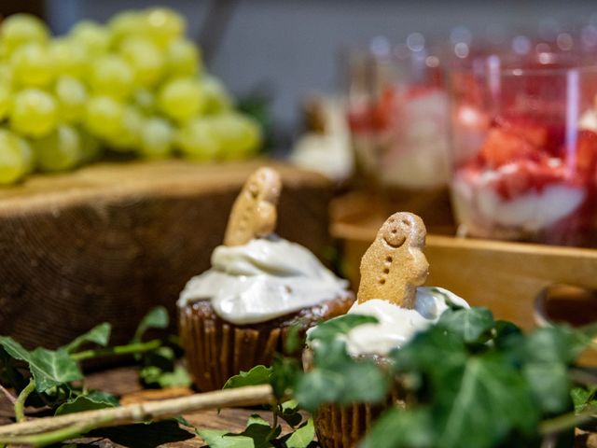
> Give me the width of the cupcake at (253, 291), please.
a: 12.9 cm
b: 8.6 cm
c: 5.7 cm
c
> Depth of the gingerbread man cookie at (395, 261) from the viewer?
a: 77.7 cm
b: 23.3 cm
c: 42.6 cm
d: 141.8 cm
c
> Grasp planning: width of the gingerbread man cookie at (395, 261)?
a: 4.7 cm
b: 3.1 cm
b
